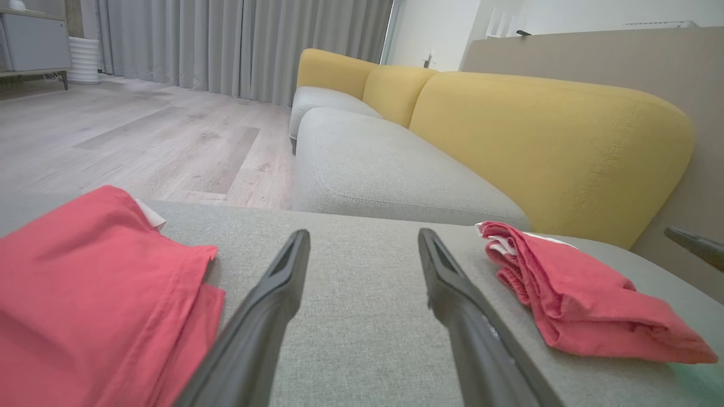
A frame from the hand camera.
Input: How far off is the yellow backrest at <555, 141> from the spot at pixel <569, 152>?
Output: ~5.7 centimeters
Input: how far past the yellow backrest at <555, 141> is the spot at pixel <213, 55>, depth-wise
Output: ~218.8 centimeters
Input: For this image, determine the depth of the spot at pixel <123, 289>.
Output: ~13.7 centimeters
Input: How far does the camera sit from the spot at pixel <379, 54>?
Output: ~325.3 centimeters
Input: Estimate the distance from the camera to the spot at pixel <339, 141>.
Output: ~81.0 centimeters
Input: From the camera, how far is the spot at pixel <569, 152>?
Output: ~66.0 centimeters
